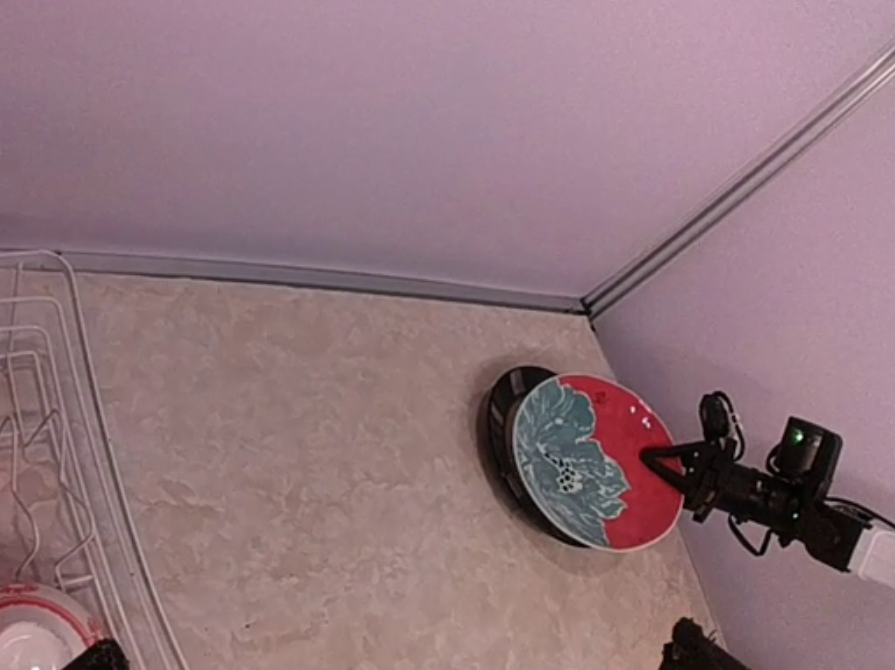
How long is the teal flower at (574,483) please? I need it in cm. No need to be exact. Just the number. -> 18
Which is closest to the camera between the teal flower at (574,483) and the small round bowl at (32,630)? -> small round bowl
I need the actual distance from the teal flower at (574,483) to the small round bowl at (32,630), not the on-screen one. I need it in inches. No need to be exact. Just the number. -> 21
